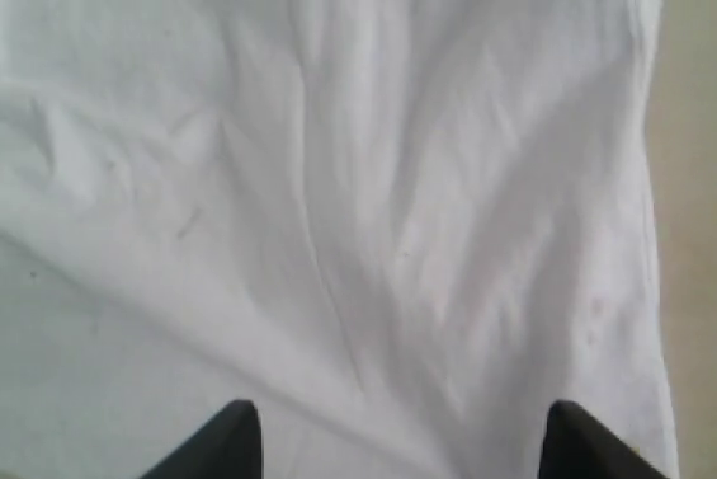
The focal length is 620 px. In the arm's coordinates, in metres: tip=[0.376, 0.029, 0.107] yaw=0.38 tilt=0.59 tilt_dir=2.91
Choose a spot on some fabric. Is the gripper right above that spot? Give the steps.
Fabric: pixel (419, 229)
Where the gripper would land: (543, 365)
Error right in the image: about -0.043 m
Error up in the image: about 0.046 m
Image right, in the arm's axes = (cos(yaw), sin(yaw)) = (cos(0.38), sin(0.38)) = (0.929, 0.371)
Image up, in the arm's axes = (-sin(yaw), cos(yaw)) = (-0.371, 0.929)
Move = error right * image right + error up * image up = -0.043 * (0.929, 0.371) + 0.046 * (-0.371, 0.929) = (-0.057, 0.027) m
Goal = tip + move = (0.376, 0.029) + (-0.057, 0.027) = (0.319, 0.056) m
Distance to move = sqrt((-0.057)^2 + 0.027^2) = 0.063 m
Lined up (within 0.02 m)? 0.063 >= 0.02, so no
